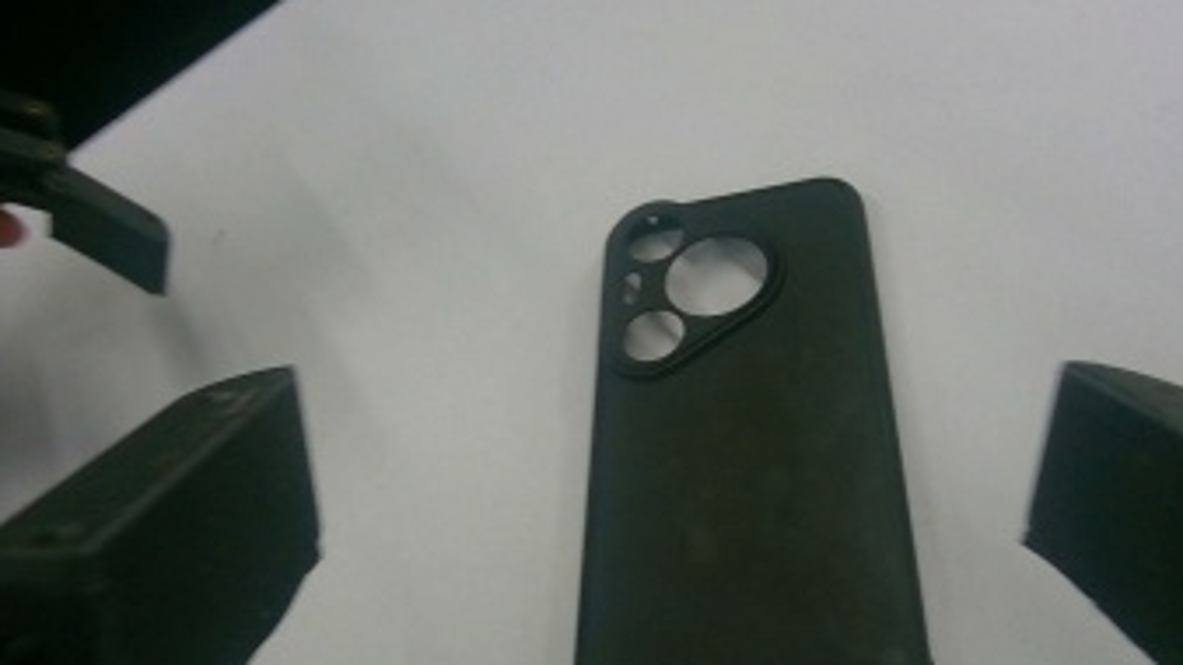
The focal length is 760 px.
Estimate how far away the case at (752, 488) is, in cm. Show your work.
Physical size ≈ 7.6 cm
Endpoints: (589, 488), (904, 488)
Size in pixels = 904 - 589 = 315 px
Depth = focal length × physical size / size in pixels = 760 × 7.6 / 315 = 18.3 cm
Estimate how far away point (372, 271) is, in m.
0.28
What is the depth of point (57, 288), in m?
0.34
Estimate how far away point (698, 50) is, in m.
0.28
